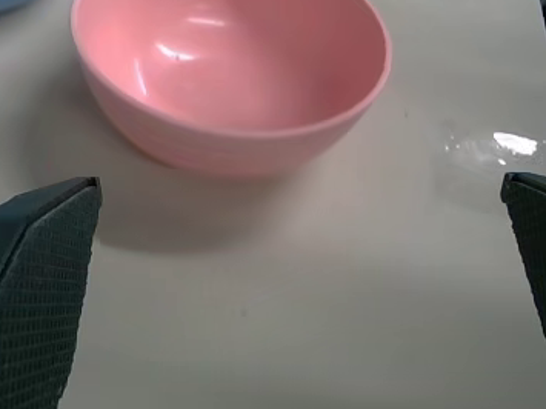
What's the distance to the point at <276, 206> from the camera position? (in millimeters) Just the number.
247
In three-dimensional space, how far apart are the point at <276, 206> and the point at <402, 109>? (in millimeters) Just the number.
91
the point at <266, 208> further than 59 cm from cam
No.
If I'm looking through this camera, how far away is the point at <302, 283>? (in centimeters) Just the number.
23.0
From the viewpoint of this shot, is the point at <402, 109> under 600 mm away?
Yes.
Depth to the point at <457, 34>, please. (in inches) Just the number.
13.6
